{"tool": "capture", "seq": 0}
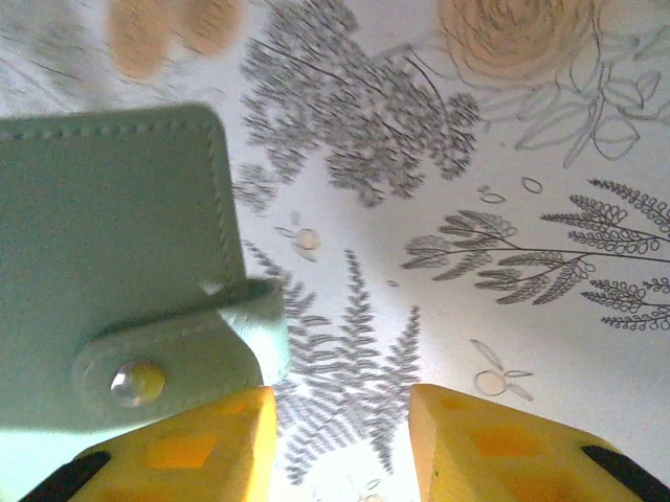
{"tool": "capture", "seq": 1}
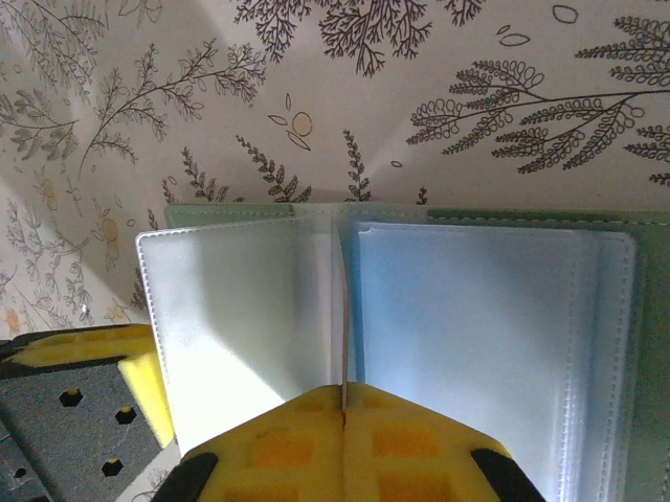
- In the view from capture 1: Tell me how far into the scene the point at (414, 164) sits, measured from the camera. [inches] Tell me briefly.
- About 4.3 inches.
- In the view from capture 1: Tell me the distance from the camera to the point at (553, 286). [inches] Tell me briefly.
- Approximately 3.6 inches.
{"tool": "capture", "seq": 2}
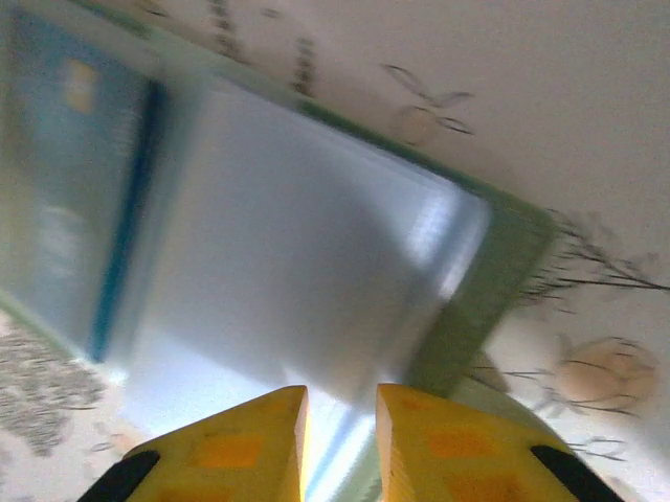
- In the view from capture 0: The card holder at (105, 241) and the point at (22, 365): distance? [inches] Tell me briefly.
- About 1.3 inches.
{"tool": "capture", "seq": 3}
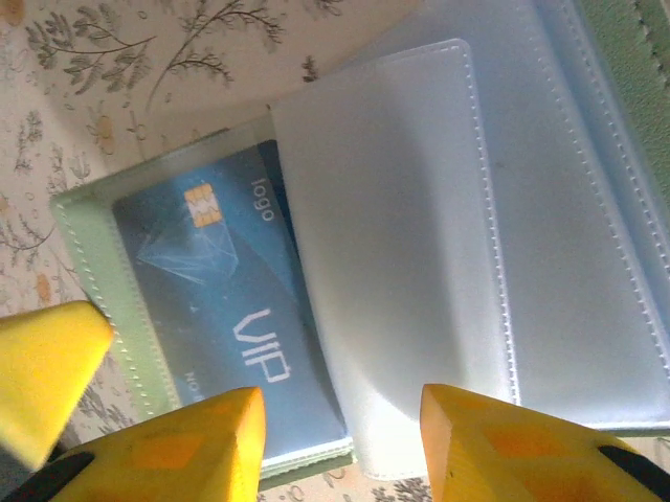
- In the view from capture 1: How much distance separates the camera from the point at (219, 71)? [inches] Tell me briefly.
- The depth is 5.4 inches.
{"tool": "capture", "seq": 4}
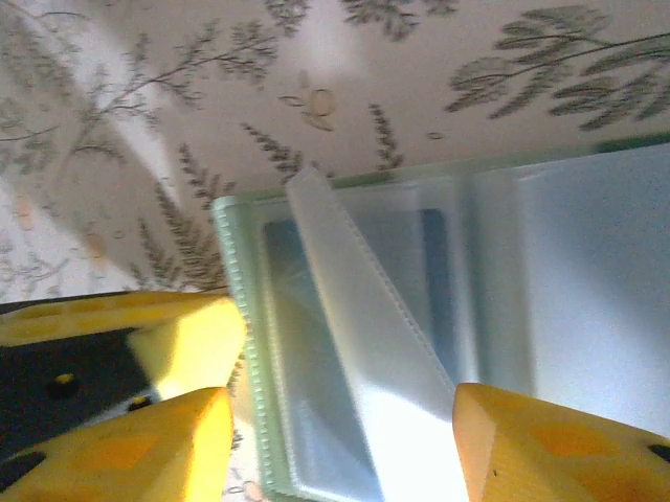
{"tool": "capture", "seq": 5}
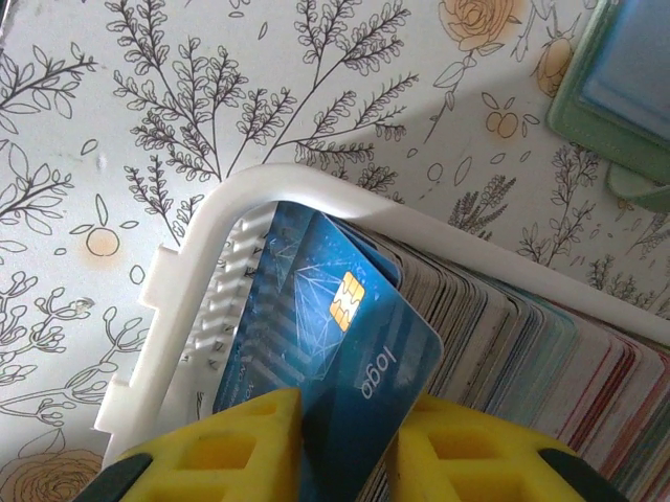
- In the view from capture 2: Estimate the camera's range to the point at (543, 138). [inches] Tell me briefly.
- I'd say 3.1 inches.
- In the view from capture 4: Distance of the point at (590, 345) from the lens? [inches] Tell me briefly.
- I'd estimate 3.6 inches.
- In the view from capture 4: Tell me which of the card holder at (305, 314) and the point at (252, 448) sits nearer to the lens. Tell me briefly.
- The card holder at (305, 314), I think.
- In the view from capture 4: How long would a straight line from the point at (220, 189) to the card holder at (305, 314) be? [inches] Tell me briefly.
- I'd say 2.0 inches.
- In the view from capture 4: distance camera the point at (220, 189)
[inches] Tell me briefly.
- The depth is 5.4 inches.
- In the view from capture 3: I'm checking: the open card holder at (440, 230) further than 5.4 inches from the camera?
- No
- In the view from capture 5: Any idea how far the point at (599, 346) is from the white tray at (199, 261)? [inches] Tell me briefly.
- About 4.4 inches apart.
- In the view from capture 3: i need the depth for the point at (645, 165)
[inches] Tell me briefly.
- Roughly 3.1 inches.
